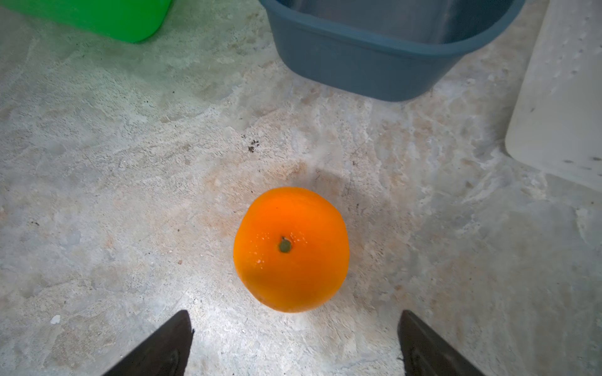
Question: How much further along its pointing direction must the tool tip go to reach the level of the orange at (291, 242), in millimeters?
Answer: 34 mm

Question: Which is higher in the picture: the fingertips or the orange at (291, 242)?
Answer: the orange at (291, 242)

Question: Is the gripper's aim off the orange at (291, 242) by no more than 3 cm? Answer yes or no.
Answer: yes

